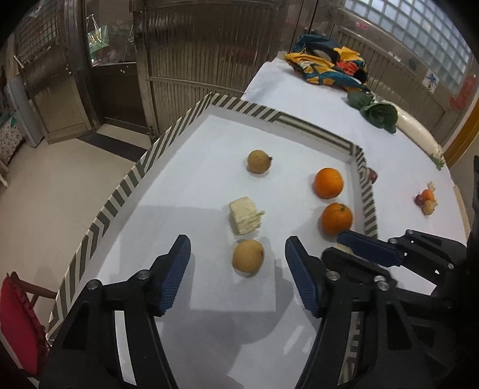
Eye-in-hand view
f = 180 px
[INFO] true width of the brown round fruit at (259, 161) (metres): 0.025
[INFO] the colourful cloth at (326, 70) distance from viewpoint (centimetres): 37.1
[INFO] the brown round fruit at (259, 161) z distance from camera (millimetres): 182
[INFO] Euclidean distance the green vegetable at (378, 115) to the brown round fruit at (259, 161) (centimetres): 42.9
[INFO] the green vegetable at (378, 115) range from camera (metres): 0.347
